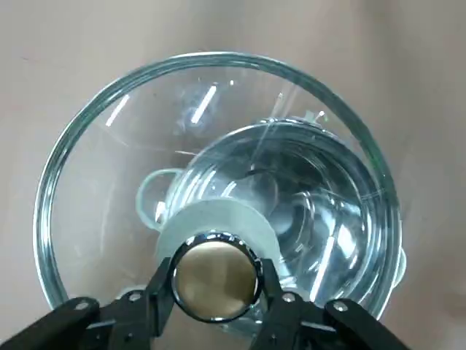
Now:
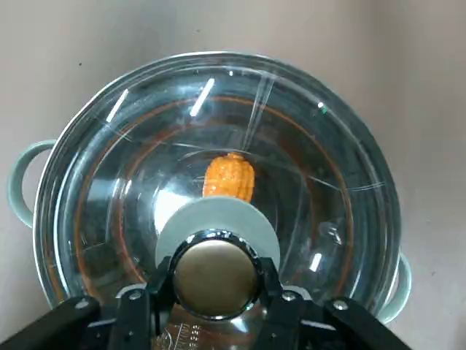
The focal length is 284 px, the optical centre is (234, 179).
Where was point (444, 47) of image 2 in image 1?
[443, 78]
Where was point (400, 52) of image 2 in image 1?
[407, 83]
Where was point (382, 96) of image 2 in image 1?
[391, 119]
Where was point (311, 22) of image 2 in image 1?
[336, 58]
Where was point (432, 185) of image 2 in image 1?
[427, 189]
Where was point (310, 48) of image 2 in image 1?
[335, 80]
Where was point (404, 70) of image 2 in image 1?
[410, 97]
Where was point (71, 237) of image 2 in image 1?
hidden
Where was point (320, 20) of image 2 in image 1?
[344, 57]
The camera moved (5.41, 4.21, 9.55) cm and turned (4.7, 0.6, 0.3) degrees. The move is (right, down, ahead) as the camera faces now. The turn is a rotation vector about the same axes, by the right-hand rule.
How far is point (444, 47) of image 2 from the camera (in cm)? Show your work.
In image 1: (443, 78)
Lens distortion: small
Without the rotation = (443, 78) rotated by (-4.7, -0.6, -0.3) degrees = (433, 103)
Parallax in y = 103 - 47 = 56 px
Pixels from centre = 103 - 179 = -76 px
Depth = (focal length × move down - pixels from centre × move ahead) / parallax = (284 × 4.21 - (-76) × 9.55) / 56 = (1195.64 - (-725.8)) / 56 = 1921.44 / 56 = 34.3 cm
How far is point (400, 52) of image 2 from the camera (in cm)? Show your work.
In image 1: (407, 83)
Lens distortion: small
Without the rotation = (407, 83) rotated by (-4.7, -0.6, -0.3) degrees = (398, 108)
Parallax in y = 108 - 52 = 56 px
Pixels from centre = 108 - 179 = -71 px
Depth = (focal length × move down - pixels from centre × move ahead) / parallax = (284 × 4.21 - (-71) × 9.55) / 56 = (1195.64 - (-678.05)) / 56 = 1873.69 / 56 = 33.5 cm
